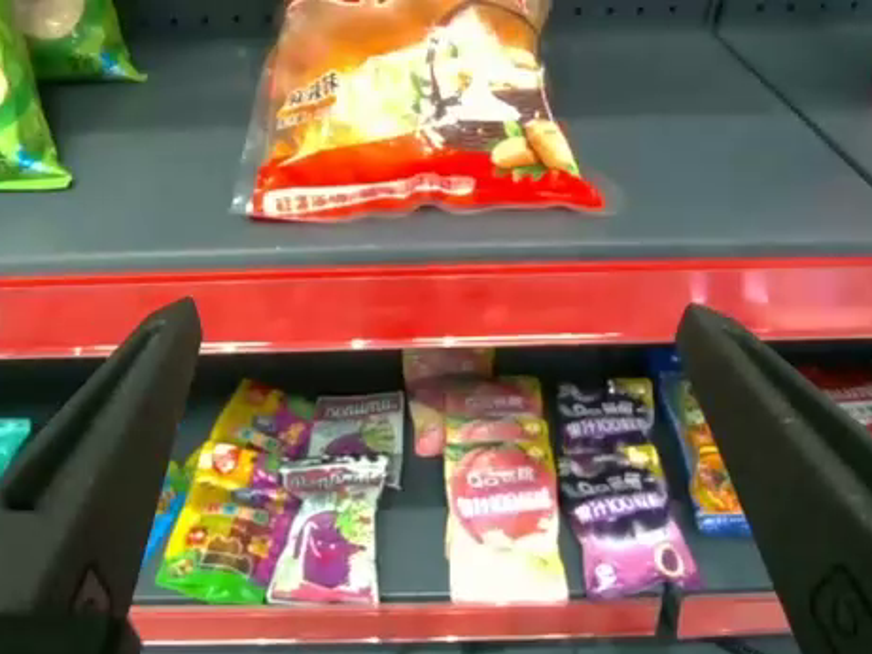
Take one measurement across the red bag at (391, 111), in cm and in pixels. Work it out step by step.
Actual span ≈ 15.3 cm
Opposite edges: (254, 111), (551, 111)
Apparent span = 551 - 254 = 297 px
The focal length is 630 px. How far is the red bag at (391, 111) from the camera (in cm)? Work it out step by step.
Depth = focal length · actual span / apparent span = 630 · 15.3 / 297 = 32.5 cm
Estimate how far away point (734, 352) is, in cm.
10.8
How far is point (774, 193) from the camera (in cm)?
32.1
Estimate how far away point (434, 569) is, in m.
0.61
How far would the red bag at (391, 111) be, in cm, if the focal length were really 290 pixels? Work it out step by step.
Depth = focal length · actual span / apparent span = 290 · 15.3 / 297 = 14.9 cm
